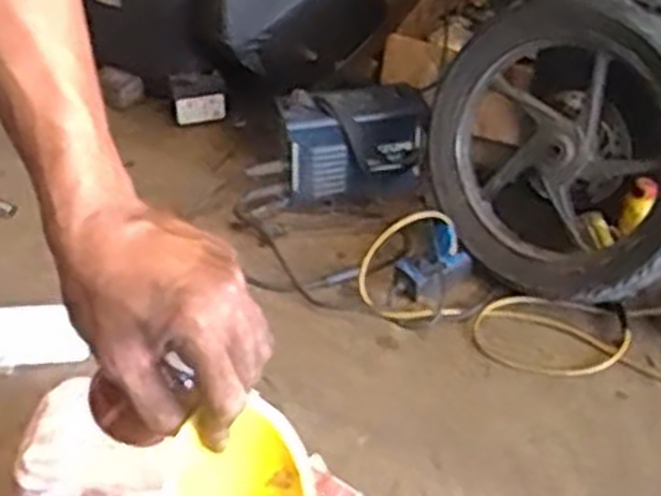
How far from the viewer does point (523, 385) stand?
1.396 meters

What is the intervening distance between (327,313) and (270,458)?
3.311ft

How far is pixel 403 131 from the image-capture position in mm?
1722

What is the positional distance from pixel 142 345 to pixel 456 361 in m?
1.026

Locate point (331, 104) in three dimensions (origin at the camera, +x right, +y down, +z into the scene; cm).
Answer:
(0.4, -26.9, 169.0)

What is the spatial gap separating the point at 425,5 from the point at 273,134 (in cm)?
43.2

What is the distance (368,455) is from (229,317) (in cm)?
86.0

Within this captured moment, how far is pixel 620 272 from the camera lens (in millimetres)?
1377

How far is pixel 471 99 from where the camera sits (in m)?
1.508

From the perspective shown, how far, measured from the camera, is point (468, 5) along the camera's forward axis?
6.898 feet

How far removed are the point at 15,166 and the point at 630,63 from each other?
1209 millimetres

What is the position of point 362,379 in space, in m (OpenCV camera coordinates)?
(0.052, 0.196, 1.414)

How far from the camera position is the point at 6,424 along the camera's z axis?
4.436 feet

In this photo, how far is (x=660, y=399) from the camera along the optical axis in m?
1.366

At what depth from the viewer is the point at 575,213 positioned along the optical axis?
1547 mm

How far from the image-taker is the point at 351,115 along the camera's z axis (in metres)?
1.701

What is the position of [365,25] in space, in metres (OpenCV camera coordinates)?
(0.078, -0.487, 1.959)

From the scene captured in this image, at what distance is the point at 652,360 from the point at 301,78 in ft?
3.136
